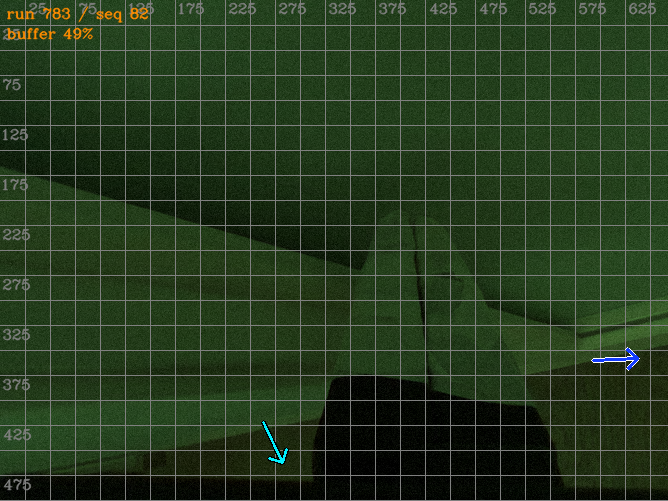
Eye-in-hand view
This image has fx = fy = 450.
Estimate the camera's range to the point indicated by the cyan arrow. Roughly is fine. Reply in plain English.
It's about 0.88m away.
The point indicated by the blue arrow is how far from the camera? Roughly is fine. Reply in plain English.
0.59m from the camera.
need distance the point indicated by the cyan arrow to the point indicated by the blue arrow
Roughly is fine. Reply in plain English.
~0.66m
